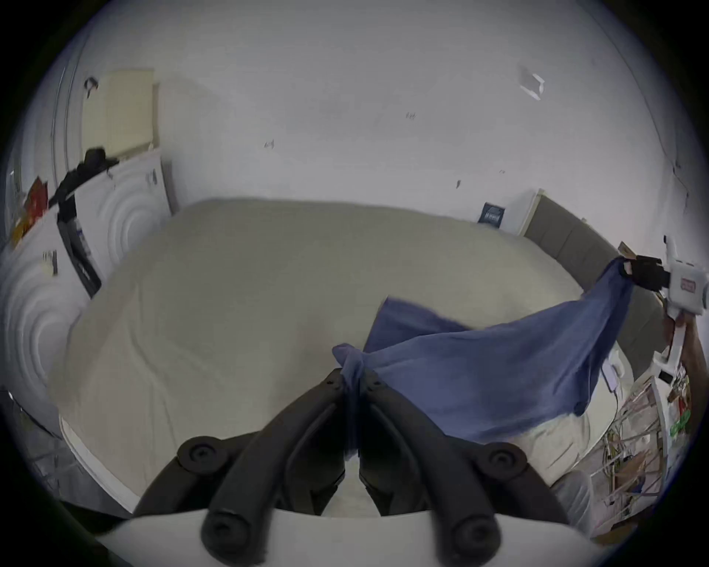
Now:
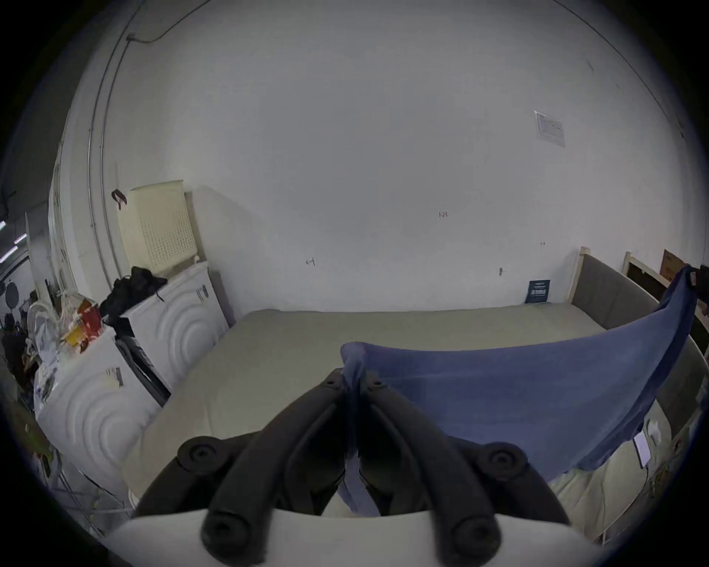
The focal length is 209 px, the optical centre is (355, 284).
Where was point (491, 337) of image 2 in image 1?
[446, 232]
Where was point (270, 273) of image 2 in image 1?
[225, 158]
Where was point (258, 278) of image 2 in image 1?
[211, 164]
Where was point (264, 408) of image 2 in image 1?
[202, 268]
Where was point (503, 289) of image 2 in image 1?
[459, 203]
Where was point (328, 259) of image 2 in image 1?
[288, 142]
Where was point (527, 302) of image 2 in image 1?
[481, 223]
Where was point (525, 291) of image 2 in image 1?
[479, 211]
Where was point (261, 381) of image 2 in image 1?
[202, 247]
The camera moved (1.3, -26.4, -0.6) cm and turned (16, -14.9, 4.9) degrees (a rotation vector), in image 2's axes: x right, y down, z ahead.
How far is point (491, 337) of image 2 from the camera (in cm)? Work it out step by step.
In image 1: (446, 232)
Lens distortion: too large to triangulate
Depth by eye ≈ 74.2 cm
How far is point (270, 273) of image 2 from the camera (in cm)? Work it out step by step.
In image 1: (225, 158)
Lens distortion: too large to triangulate
Depth by eye ≈ 107.7 cm
